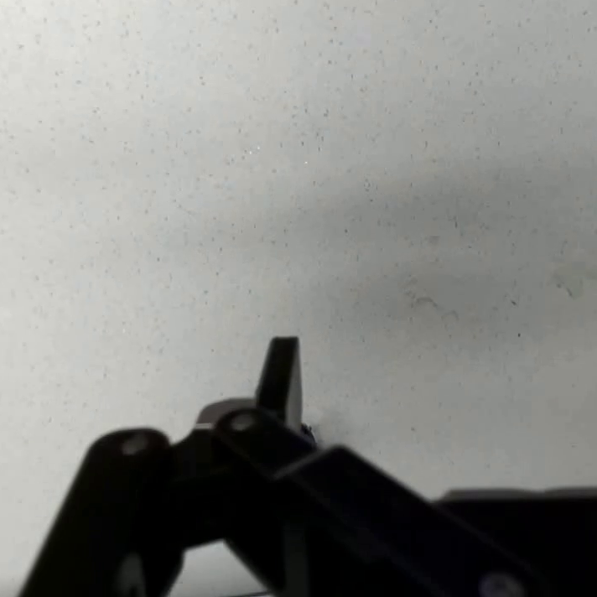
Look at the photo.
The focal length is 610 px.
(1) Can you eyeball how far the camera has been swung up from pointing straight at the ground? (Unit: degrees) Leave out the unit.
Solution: 24
